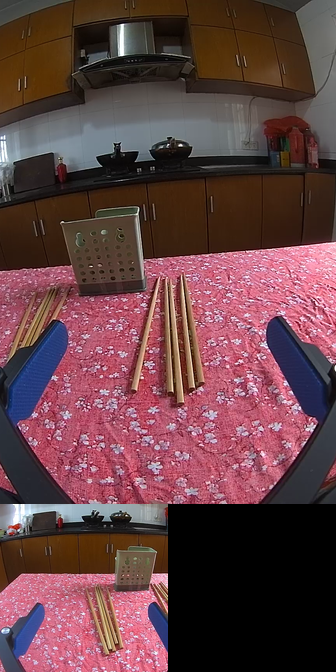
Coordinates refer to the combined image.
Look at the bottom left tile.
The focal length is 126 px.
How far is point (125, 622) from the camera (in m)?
0.280
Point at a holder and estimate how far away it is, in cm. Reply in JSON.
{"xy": [135, 569], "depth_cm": 39.1}
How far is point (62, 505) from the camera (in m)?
1.761
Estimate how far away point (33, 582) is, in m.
0.467
